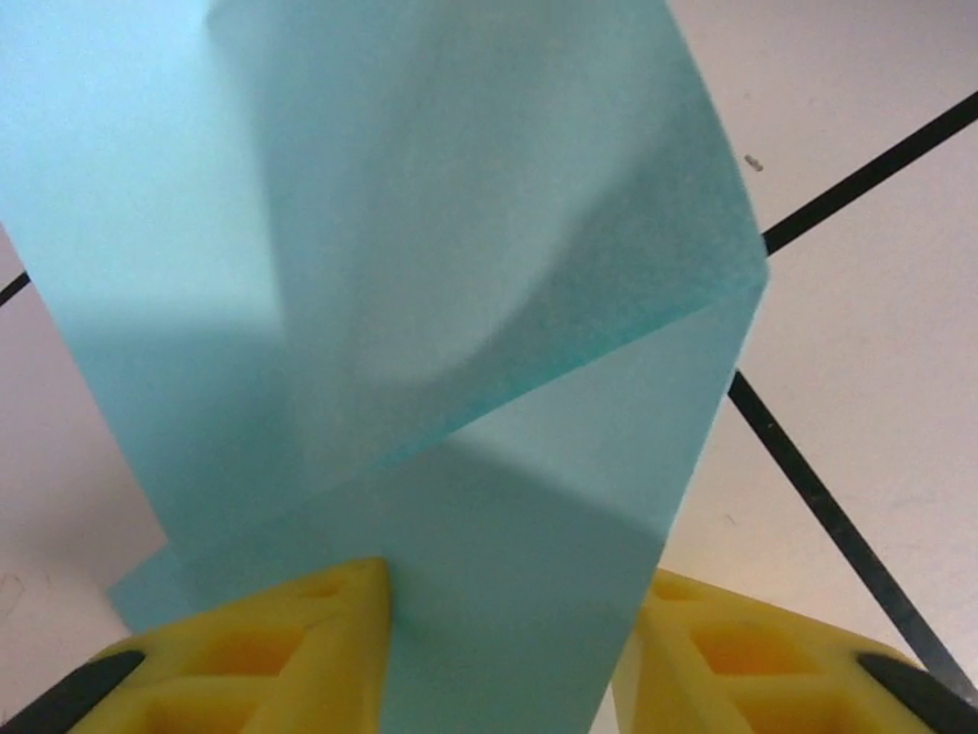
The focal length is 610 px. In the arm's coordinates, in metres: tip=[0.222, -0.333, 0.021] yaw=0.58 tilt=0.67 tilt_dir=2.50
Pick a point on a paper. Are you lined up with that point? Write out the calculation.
Paper: at (399, 276)
Going straight down, the gripper lands at: (511, 578)
Offset right in the image ≈ -0.022 m
Offset up in the image ≈ 0.055 m
Image right, in the arm's axes = (cos(yaw), sin(yaw)) = (cos(0.58), sin(0.58)) = (0.836, 0.548)
Image up, in the arm's axes = (-sin(yaw), cos(yaw)) = (-0.548, 0.836)
Move = offset right · image right + offset up · image up = -0.022 · (0.836, 0.548) + 0.055 · (-0.548, 0.836) = (-0.049, 0.034) m
Goal = tip + move = (0.222, -0.333) + (-0.049, 0.034) = (0.173, -0.299) m
Length of the move = √((-0.049)² + 0.034²) = 0.060 m
Lined up (within 0.02 m)? 0.060 ≥ 0.02, so no
